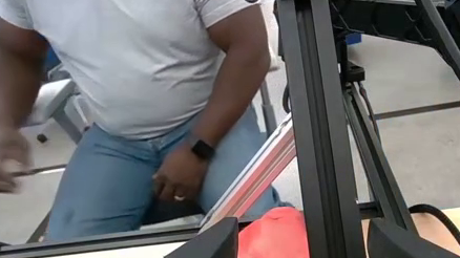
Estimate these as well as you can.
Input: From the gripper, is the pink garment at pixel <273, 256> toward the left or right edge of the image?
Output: left
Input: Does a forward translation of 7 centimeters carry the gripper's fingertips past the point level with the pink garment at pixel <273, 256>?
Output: no
